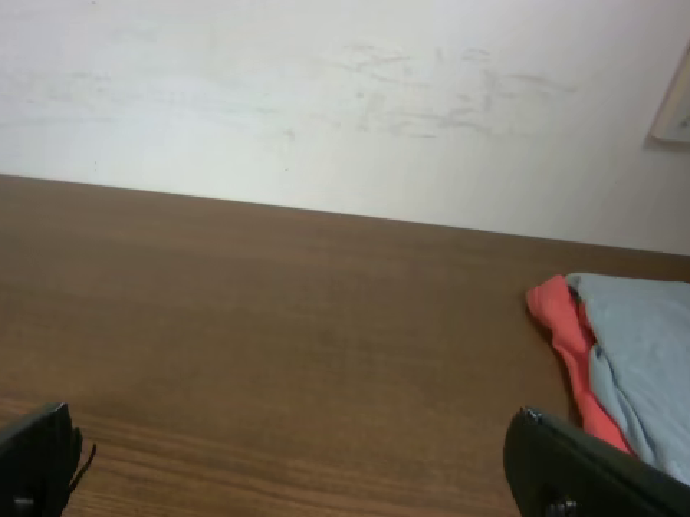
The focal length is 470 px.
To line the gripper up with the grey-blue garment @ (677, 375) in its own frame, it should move 11 inches right and 6 inches down.
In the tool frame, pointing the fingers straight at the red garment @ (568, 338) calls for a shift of 9 inches right and 6 inches down.
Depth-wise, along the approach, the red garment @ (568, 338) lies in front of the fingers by 10 inches.
